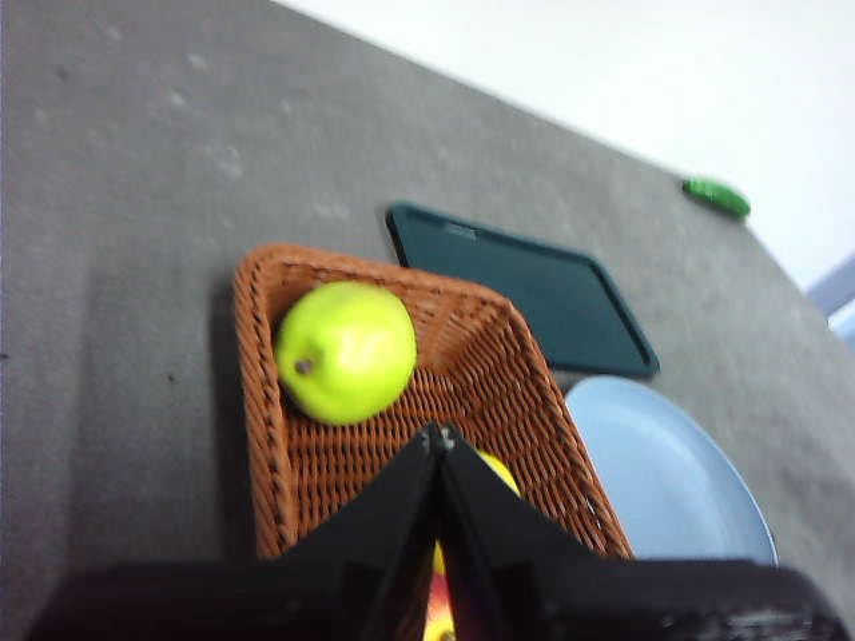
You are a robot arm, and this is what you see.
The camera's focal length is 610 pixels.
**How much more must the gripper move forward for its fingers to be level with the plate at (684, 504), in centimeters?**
28.5 centimeters

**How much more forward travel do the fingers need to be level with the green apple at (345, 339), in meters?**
0.151 meters

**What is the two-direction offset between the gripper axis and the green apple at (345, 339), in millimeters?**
left: 44 millimeters, then down: 37 millimeters

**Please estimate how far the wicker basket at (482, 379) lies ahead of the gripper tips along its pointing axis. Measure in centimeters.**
25.2 centimeters

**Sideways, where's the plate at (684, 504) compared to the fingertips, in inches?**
right: 7.7 inches

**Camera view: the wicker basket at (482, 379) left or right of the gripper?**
right

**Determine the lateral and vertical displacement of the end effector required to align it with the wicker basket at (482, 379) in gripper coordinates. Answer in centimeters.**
right: 3.0 centimeters, then down: 10.7 centimeters

